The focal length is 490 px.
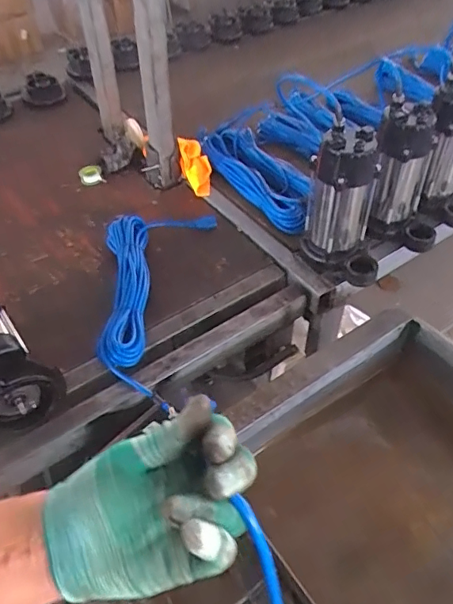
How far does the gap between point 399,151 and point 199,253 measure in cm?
39.6

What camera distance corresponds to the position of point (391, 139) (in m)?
0.818

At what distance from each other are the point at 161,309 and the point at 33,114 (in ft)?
2.994

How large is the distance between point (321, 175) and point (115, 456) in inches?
23.81

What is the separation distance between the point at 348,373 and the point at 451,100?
504 millimetres

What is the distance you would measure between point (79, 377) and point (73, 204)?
0.435m

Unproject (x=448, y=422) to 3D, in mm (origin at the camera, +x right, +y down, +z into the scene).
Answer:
(365, 198, 799)

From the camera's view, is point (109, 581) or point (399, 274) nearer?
point (109, 581)

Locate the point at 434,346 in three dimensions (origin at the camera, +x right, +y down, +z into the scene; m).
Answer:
(0.341, 0.073, 0.798)

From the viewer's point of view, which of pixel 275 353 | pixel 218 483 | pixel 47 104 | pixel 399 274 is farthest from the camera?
pixel 399 274

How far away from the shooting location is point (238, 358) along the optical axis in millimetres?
864

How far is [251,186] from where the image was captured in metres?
1.050

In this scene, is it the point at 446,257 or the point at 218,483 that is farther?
the point at 446,257

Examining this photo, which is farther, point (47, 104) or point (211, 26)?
point (211, 26)

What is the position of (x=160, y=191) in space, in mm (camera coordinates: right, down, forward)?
(-147, -246, 1082)

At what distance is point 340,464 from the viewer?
814 mm

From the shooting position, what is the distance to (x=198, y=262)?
92.5cm

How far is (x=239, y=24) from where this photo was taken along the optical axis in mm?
1657

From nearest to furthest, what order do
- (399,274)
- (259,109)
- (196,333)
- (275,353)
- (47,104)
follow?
(196,333), (275,353), (259,109), (47,104), (399,274)

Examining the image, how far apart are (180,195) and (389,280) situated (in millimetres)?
1110

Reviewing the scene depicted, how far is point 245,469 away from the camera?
0.307m

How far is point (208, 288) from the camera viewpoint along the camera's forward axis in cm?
87.6

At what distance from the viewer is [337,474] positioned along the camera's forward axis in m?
0.805
